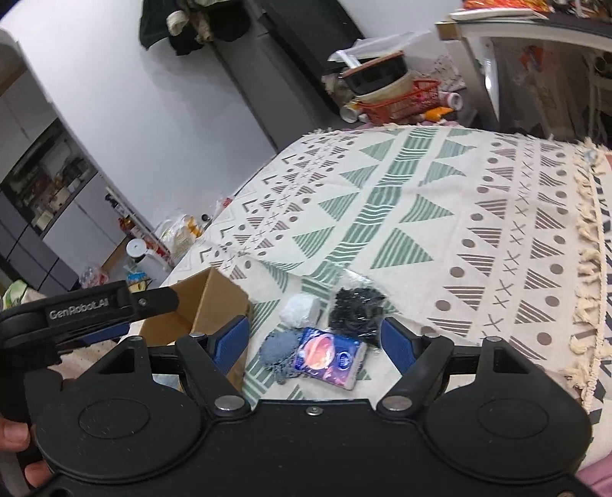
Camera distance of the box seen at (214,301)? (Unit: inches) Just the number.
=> 14
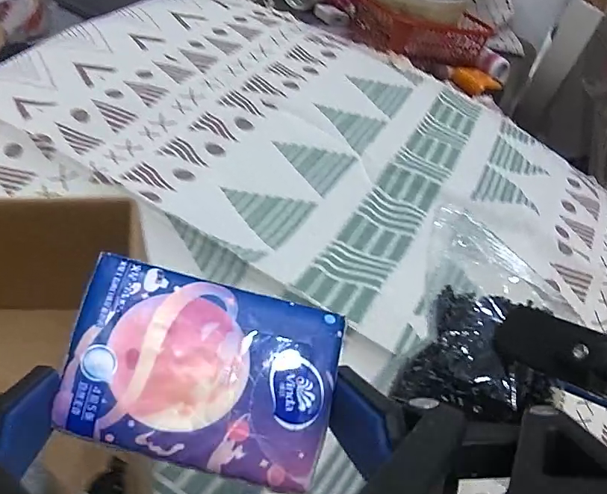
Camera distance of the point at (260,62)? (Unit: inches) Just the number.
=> 24
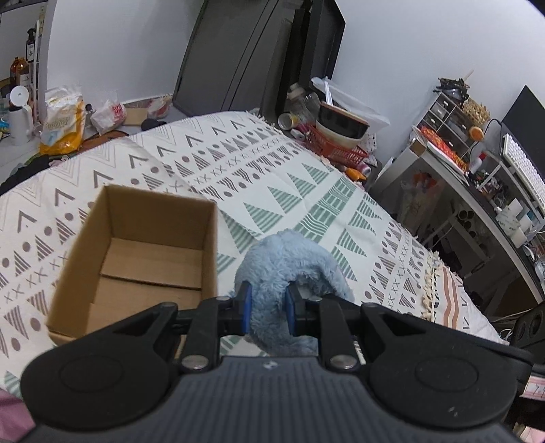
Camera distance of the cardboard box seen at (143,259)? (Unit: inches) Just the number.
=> 13
